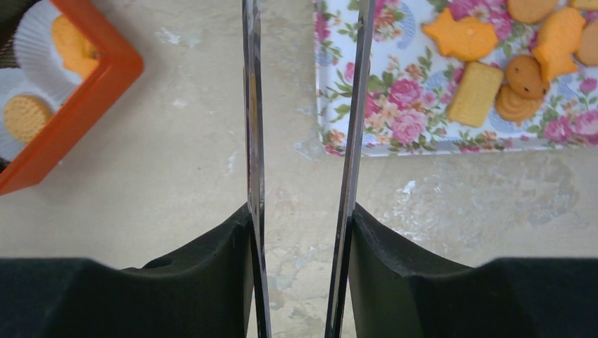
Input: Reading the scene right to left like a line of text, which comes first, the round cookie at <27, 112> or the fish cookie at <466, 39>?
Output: the fish cookie
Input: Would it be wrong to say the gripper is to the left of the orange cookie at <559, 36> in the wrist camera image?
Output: no
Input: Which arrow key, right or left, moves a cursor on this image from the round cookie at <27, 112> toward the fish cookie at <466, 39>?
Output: right
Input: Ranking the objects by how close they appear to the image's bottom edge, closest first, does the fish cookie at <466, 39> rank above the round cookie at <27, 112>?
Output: no
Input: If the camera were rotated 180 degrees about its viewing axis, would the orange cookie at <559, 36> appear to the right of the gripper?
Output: no
